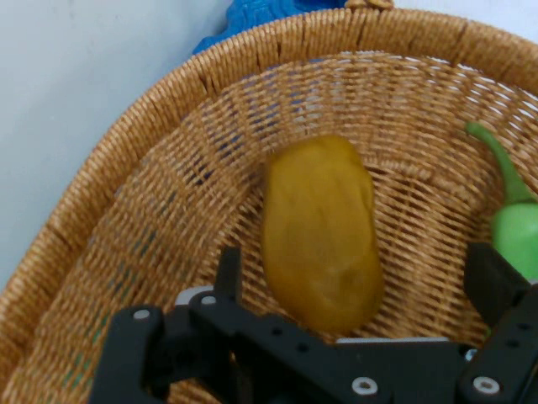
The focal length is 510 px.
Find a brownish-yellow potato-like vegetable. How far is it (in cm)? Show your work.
Position in the image: (321, 231)
Edge pixels: (309, 139), (330, 334)
Size in the image = sqrt((330 - 309)**2 + (334 - 139)**2) = 196 px
Actual size ~ 9.0 cm
Distance from the camera = focal length * actual size / size in the image = 510 * 9.0 / 196 = 23.4 cm
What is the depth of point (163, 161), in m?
0.25
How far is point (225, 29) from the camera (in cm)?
49.6
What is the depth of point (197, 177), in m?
0.26
